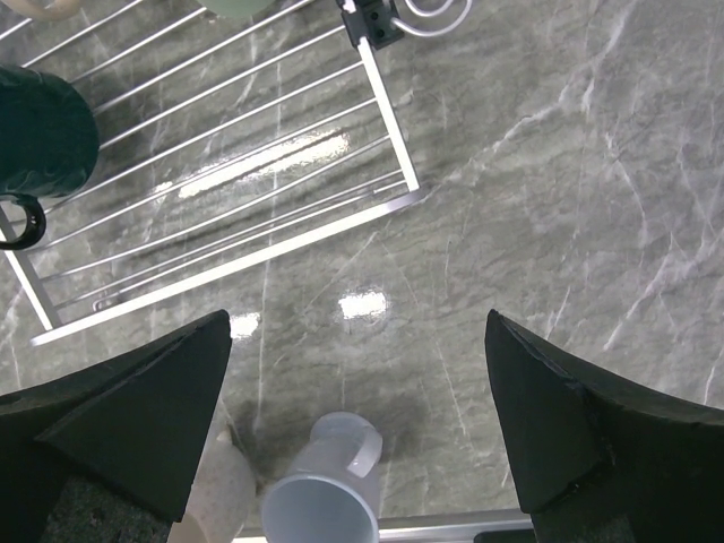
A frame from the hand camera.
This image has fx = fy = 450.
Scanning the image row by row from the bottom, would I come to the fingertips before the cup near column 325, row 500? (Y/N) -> N.
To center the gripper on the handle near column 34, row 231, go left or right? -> Left.
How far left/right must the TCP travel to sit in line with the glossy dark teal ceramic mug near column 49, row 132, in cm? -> Left 20.4cm.
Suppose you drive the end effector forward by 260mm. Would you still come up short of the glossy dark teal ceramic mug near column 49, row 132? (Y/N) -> N.
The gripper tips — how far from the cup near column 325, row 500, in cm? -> 22.7cm.
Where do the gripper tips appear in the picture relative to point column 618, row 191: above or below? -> Below.
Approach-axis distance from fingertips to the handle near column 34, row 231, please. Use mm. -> 141mm.
